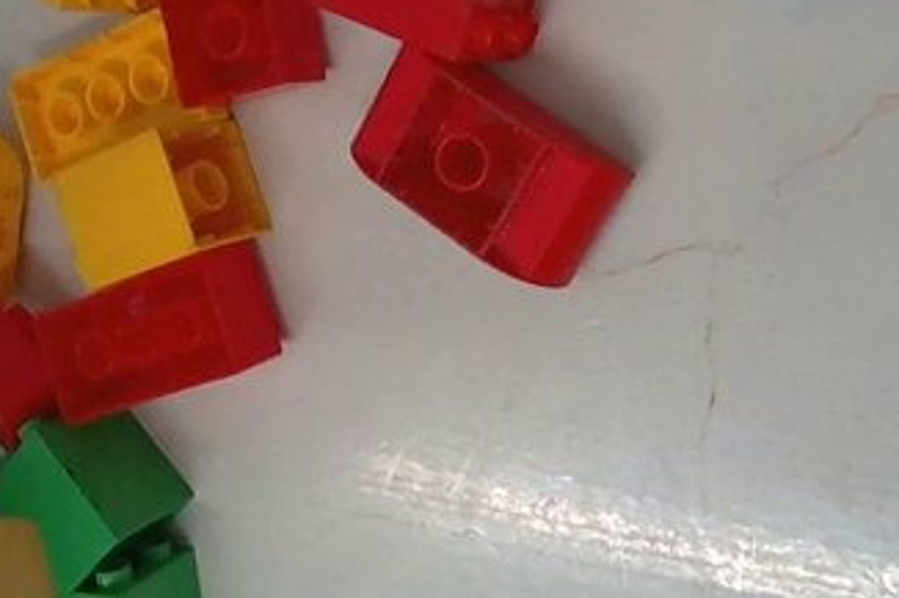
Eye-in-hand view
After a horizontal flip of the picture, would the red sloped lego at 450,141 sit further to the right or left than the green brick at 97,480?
left

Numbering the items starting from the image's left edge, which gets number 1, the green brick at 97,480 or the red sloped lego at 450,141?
the green brick

